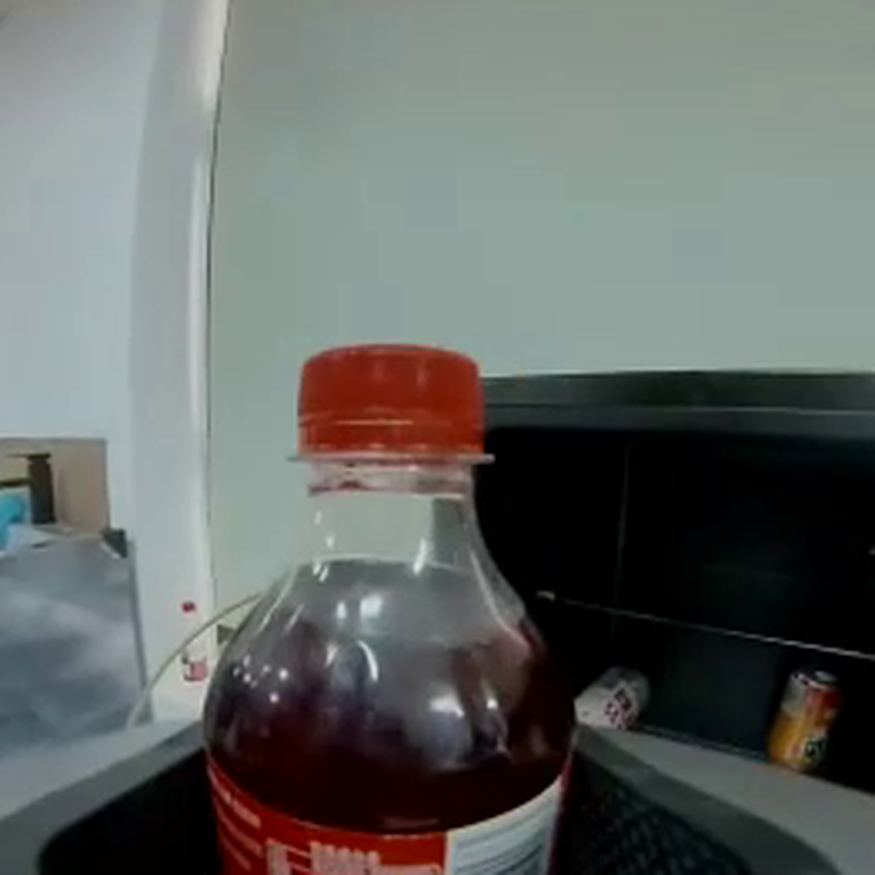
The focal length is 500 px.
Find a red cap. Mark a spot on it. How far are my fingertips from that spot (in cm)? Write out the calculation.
Where the fingertips would meet: at (360, 715), depth: about 10.7 cm
Red cap: at (372, 399), depth: about 8.6 cm
Forward = object depth - fingertip depth = 8.6 - 10.7 = -2.1 cm
Right of the fingertips: about 0.4 cm
Down from the fingertips: about -6.7 cm
Straight-line distance = sqrt(forward^2 + right^2 + down^2) = sqrt((-2.1)^2 + 0.4^2 + (-6.7)^2) = 7.0 cm
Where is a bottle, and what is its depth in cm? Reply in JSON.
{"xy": [385, 713], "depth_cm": 7.3}
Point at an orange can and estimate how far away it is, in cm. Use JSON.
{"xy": [809, 709], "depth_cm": 39.1}
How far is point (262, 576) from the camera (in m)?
1.238
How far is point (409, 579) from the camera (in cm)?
8.5
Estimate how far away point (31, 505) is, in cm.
107.9
